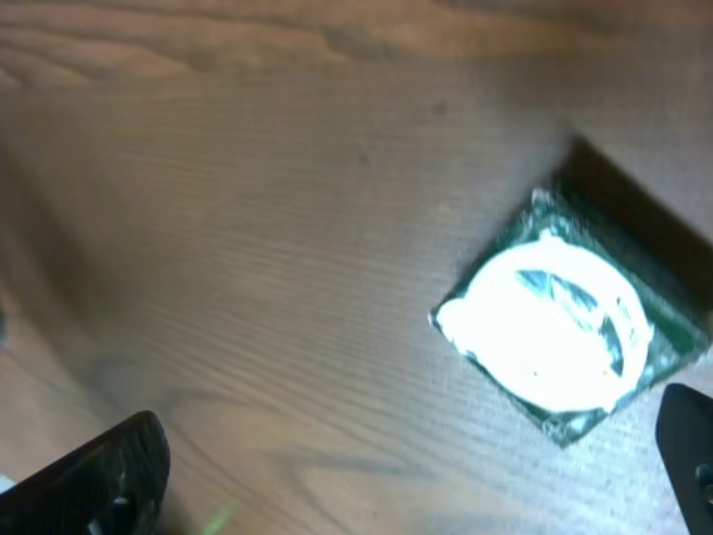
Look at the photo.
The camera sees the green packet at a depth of 13.8 cm.
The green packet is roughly 6.0 cm across.
